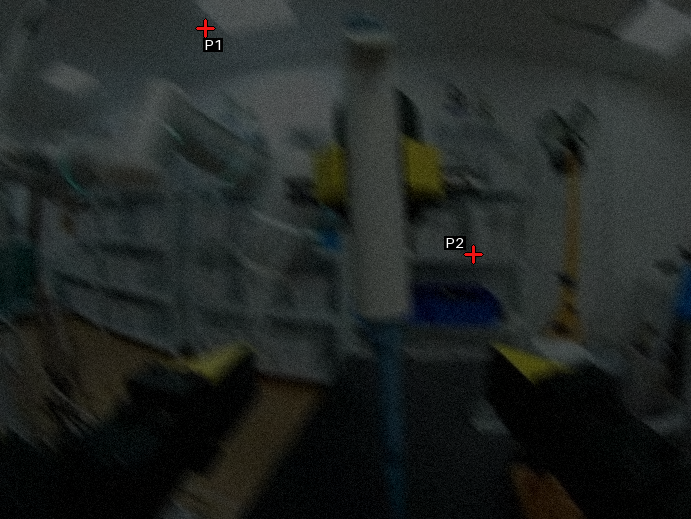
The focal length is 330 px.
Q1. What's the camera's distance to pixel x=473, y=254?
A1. 5.9 ft

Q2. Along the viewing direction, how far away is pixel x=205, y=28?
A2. 6.5 ft

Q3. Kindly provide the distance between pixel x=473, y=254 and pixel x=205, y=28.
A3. 8.7 ft

